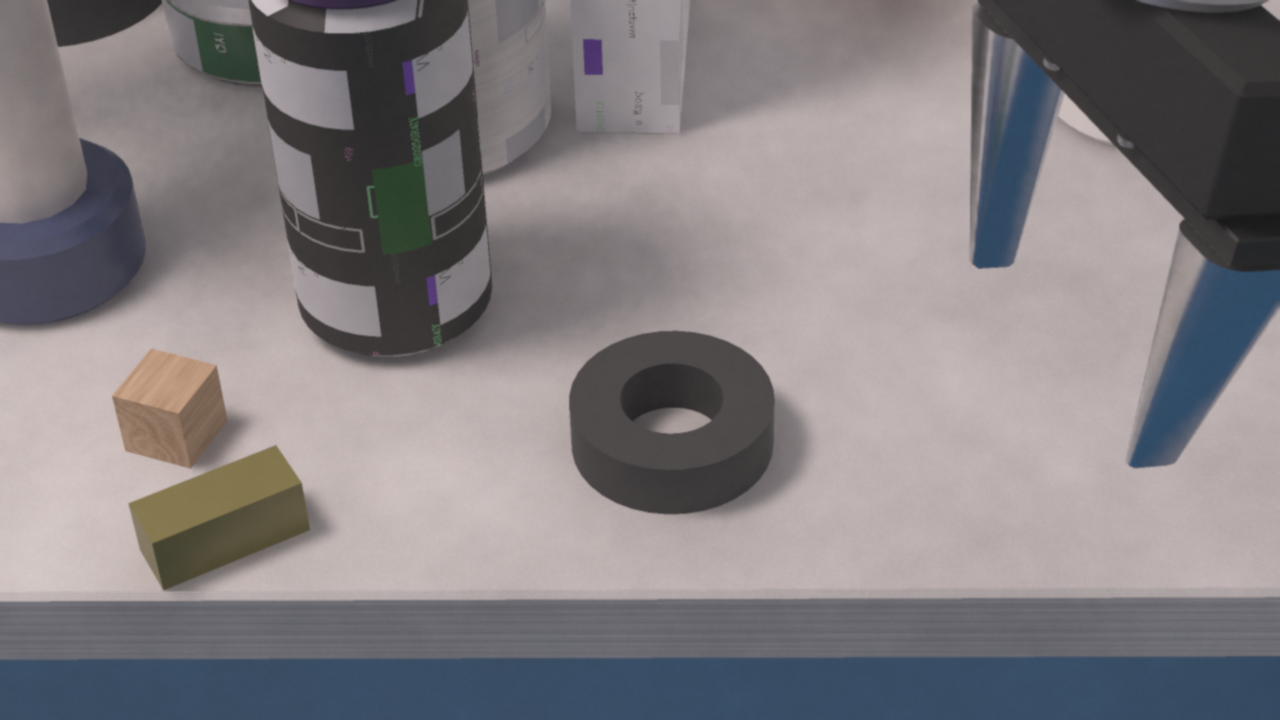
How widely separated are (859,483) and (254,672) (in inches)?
43.55

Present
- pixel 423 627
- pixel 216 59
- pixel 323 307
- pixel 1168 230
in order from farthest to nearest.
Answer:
1. pixel 216 59
2. pixel 1168 230
3. pixel 323 307
4. pixel 423 627

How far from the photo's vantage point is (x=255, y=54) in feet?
2.715

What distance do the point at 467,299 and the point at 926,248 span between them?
16.3 centimetres

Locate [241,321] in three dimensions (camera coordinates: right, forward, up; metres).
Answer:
(-0.134, 0.738, 0.013)

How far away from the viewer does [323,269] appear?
69.7 cm

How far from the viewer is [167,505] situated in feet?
2.114

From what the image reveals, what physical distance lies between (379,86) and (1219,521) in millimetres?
282

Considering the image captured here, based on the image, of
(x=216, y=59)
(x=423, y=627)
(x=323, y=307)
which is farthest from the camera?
(x=216, y=59)

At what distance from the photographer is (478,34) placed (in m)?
0.750

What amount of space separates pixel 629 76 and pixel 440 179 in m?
0.141

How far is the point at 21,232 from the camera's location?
2.361ft

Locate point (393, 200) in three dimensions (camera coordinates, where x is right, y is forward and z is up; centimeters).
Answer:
(-7.6, 67.3, 4.9)

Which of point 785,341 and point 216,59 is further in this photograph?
point 216,59

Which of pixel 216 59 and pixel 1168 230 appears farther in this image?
pixel 216 59

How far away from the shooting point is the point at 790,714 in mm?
1655

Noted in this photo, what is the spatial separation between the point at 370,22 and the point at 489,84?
5.32 inches

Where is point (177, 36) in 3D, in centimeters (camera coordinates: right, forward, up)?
(-17.8, 84.2, 12.4)

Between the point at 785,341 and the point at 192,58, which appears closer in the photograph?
the point at 785,341

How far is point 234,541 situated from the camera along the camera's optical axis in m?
0.650

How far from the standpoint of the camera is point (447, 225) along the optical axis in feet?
2.264

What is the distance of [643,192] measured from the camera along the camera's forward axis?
78.7 cm

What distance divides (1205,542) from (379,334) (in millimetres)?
266
